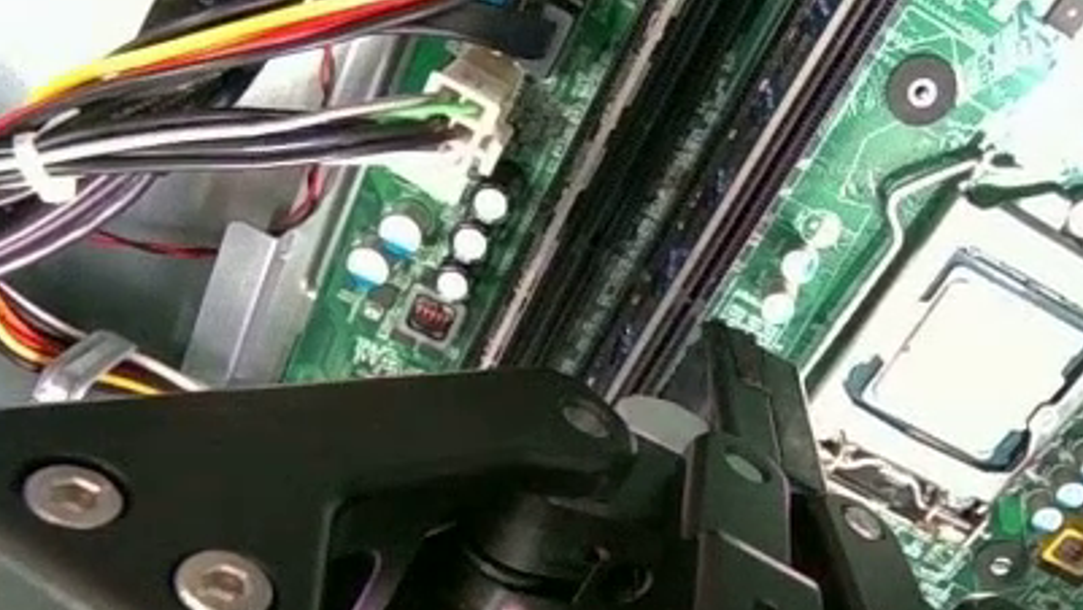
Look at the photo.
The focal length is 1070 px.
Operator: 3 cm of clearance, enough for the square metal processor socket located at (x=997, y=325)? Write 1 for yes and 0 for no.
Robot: 0
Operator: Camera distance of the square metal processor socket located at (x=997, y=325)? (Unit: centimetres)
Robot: About 20.0 cm.
